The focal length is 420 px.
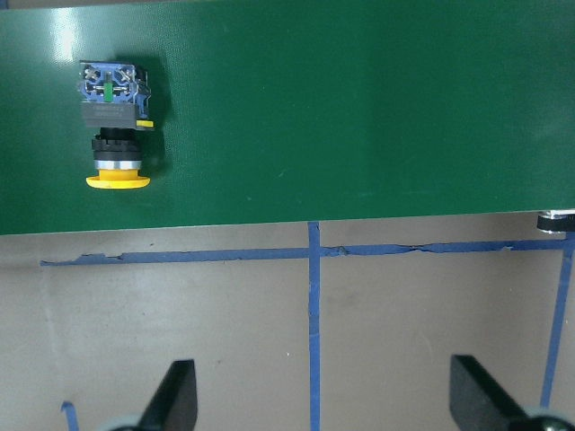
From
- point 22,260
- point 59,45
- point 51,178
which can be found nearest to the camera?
point 59,45

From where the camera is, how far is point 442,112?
0.28m

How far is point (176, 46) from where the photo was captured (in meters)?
0.27

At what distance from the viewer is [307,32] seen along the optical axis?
0.27 metres

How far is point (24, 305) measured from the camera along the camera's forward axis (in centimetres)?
38.9

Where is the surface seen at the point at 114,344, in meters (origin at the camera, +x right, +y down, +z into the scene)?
(-0.172, 0.127, 0.400)

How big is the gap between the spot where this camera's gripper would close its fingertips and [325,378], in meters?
0.28

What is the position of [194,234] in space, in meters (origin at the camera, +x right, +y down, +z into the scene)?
(-0.089, 0.020, 0.376)

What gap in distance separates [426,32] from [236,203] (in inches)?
6.74

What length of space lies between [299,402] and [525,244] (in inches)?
10.52

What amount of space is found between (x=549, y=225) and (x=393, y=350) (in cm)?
18.1

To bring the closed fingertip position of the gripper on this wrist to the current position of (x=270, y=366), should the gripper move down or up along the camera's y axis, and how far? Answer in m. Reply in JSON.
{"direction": "down", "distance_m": 0.092}

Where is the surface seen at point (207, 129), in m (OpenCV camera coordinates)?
(-0.059, -0.057, 0.285)

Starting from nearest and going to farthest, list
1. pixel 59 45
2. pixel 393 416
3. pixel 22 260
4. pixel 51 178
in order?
pixel 59 45
pixel 51 178
pixel 22 260
pixel 393 416

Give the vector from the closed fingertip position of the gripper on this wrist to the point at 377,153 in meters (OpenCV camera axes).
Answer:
(0.048, -0.102, 0.130)

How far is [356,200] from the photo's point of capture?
0.30 m

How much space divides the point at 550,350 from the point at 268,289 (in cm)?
28.8

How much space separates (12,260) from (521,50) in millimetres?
449

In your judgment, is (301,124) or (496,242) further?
(496,242)

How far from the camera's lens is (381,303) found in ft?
1.30

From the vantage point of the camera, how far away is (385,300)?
1.296ft

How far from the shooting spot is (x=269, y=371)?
41.1cm

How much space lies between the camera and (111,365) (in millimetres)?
406

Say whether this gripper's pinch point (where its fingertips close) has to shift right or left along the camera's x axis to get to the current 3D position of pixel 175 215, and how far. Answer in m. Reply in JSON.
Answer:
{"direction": "left", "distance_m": 0.095}

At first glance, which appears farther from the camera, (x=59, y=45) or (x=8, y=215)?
(x=8, y=215)

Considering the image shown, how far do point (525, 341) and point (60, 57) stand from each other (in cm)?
46.7
